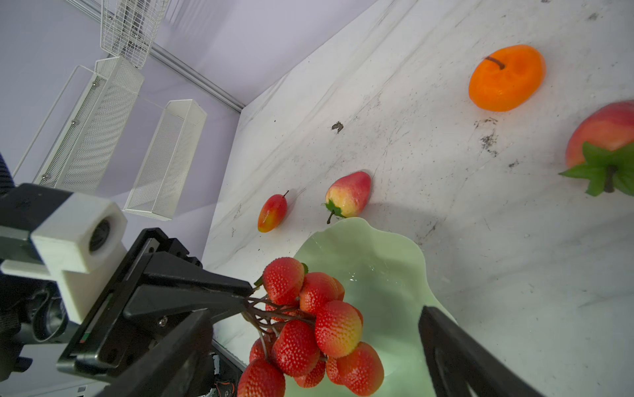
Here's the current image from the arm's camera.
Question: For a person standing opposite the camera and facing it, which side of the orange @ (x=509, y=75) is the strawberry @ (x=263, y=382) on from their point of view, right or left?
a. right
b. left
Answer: a.

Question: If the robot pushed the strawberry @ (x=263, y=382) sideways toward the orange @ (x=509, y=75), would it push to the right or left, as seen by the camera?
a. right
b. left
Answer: a.

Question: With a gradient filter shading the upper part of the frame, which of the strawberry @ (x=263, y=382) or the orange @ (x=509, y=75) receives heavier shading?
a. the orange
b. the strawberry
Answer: a.

